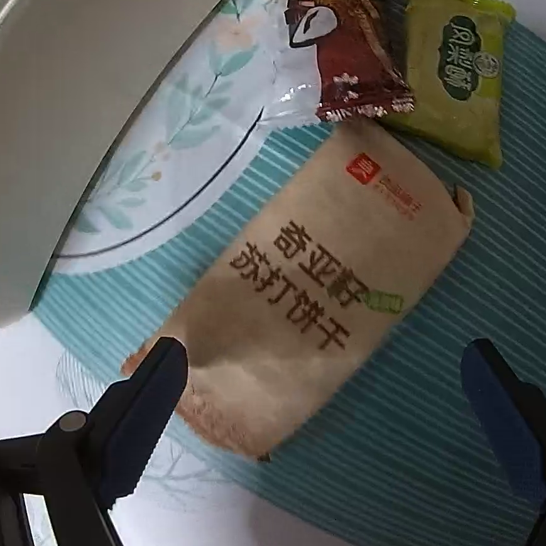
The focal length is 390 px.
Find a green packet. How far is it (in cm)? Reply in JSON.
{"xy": [456, 31], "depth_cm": 12.3}
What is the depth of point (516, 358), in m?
0.133
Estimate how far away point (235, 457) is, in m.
0.134
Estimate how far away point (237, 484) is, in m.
0.134
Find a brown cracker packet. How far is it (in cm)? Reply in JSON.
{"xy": [352, 243], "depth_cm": 12.3}
